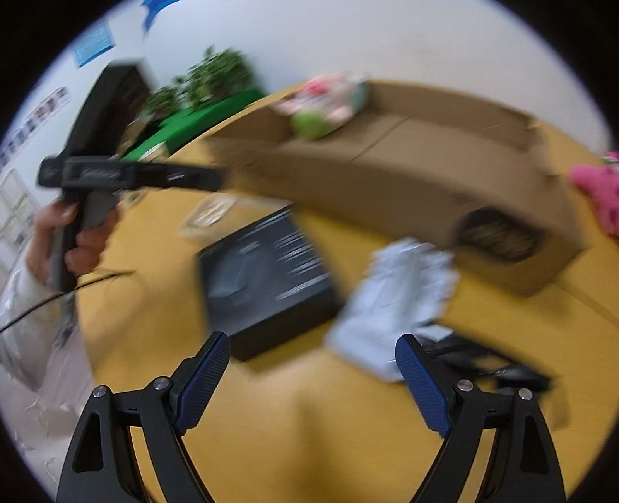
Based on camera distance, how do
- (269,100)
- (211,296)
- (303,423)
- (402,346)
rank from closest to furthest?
1. (402,346)
2. (303,423)
3. (211,296)
4. (269,100)

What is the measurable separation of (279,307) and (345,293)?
6.3cm

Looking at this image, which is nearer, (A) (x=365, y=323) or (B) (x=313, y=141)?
(A) (x=365, y=323)

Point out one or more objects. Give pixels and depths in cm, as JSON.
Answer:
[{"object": "white packet", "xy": [395, 298], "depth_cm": 16.1}, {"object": "black charger box", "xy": [267, 279], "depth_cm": 17.6}]

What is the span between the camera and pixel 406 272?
17.1 centimetres

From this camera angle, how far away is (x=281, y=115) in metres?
0.36

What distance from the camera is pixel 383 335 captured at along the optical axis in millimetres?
157

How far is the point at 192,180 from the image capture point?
0.495 feet

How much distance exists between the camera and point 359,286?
19.8 cm

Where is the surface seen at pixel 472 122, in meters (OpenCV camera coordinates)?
(0.288, -0.259, 0.290)

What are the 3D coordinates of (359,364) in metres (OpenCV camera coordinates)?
(0.035, 0.071, 0.160)

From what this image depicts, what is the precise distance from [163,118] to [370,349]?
230.8 cm

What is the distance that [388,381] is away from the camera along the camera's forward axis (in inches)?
5.81

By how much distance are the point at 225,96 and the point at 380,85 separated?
108.4 cm

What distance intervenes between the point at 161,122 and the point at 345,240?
1958 millimetres

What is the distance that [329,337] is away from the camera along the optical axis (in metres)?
0.18

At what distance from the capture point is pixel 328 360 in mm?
167

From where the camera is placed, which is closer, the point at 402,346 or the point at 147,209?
the point at 402,346
